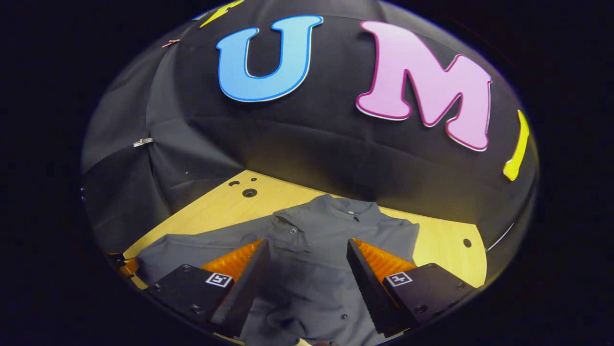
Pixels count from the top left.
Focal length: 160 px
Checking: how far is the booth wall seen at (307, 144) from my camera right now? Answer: Estimated at 41.4 cm.
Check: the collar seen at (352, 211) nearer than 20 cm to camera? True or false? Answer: False
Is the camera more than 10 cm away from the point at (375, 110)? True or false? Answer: True
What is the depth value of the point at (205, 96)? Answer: About 38.7 cm.
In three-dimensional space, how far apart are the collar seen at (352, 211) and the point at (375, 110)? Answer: Somewhere around 33.1 cm.
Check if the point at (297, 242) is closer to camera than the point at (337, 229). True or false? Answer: True
